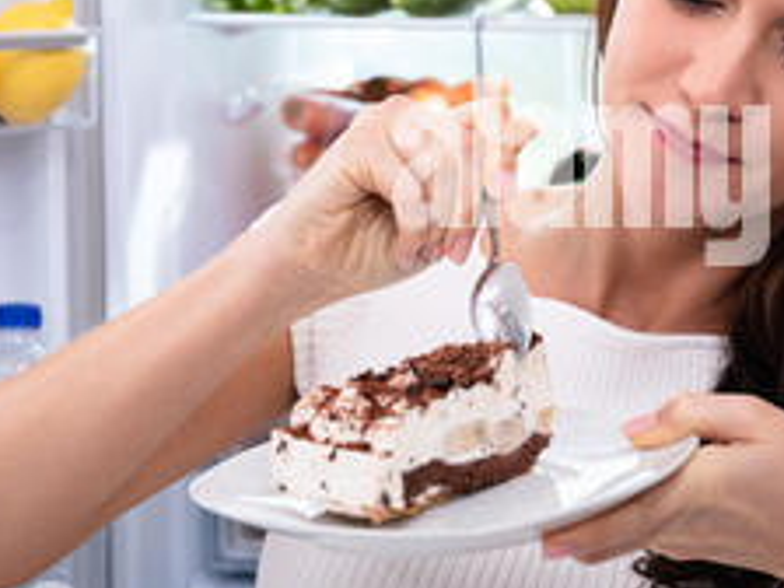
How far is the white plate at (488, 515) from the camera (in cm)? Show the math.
Endpoints: (188, 486), (680, 470)
Physical size ≈ 25.5 cm
Size in pixels = √((680 − 188)² + (486 − 470)²) = 492 px
Focal length ≈ 1910 px
Distance from the camera = focal length × physical size / size in pixels = 1910 × 25.5 / 492 = 99.0 cm
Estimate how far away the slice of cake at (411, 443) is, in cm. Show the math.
Endpoints: (274, 480), (552, 390)
Physical size ≈ 17.2 cm
Size in pixels = √((552 − 274)² + (480 − 390)²) = 292 px
Distance from the camera = focal length × physical size / size in pixels = 1910 × 17.2 / 292 = 112.5 cm
